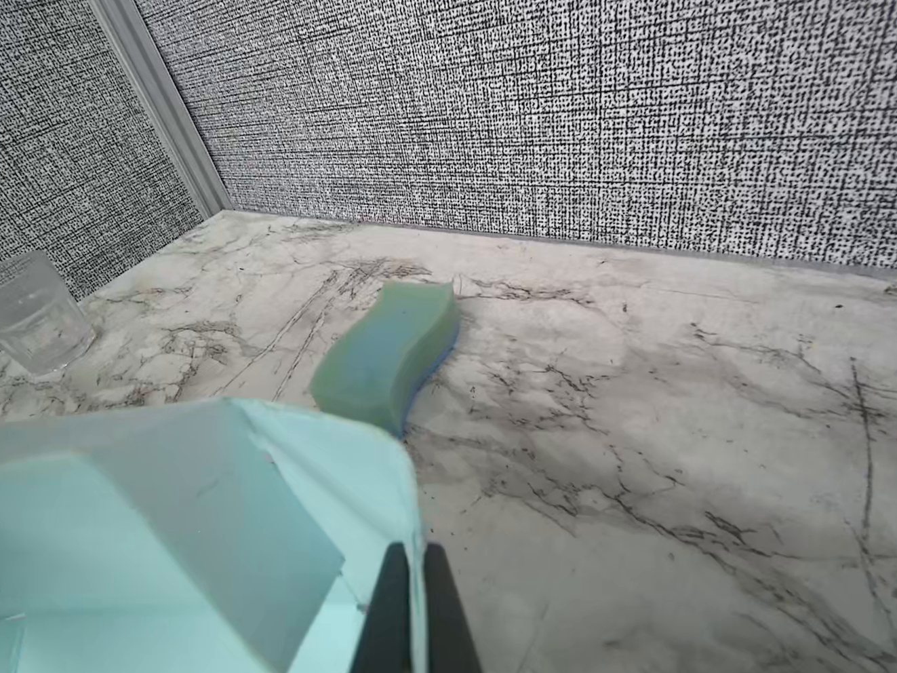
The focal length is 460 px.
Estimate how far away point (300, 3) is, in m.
0.46
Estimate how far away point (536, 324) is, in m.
0.32
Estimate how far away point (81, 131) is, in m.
0.60
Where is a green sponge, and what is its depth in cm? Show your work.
Position in the image: (386, 356)
Endpoints: (351, 327), (433, 374)
Apparent size = √((433 − 351)² + (374 − 327)²) = 95 px
Actual size ≈ 6.4 cm
Distance = focal length × actual size ÷ apparent size = 460 × 6.4 ÷ 95 = 31.0 cm
